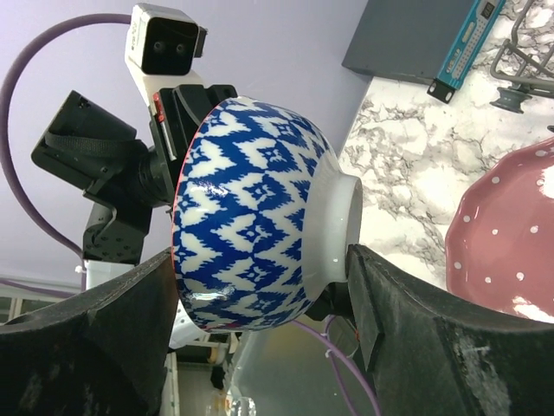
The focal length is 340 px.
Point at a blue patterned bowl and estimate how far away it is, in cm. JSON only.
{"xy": [268, 208], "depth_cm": 11.9}
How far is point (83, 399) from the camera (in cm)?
7.3
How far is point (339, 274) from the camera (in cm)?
14.1
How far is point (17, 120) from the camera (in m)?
0.572
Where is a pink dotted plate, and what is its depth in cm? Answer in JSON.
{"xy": [500, 231], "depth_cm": 31.9}
